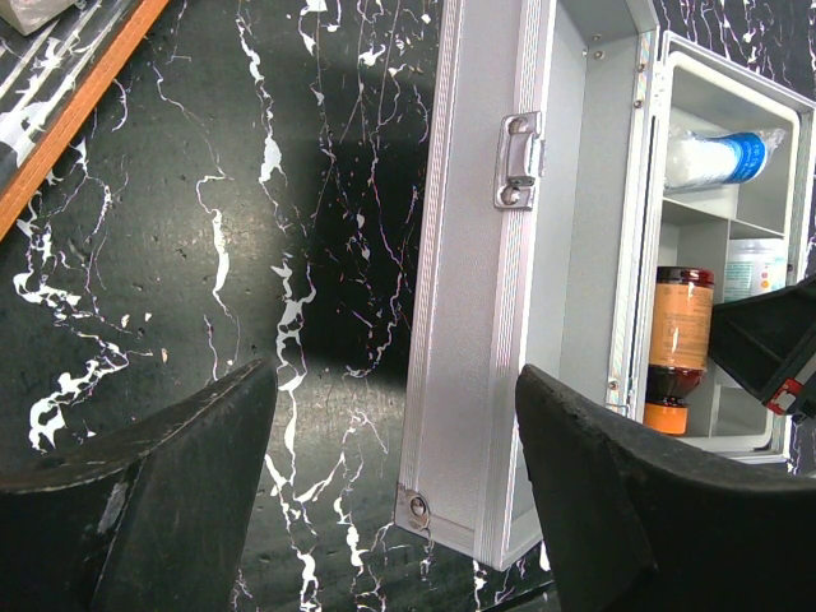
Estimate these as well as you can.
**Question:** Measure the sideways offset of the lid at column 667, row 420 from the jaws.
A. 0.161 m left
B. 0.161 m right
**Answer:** B

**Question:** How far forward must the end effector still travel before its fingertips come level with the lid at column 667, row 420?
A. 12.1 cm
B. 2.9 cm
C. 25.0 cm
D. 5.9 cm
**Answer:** D

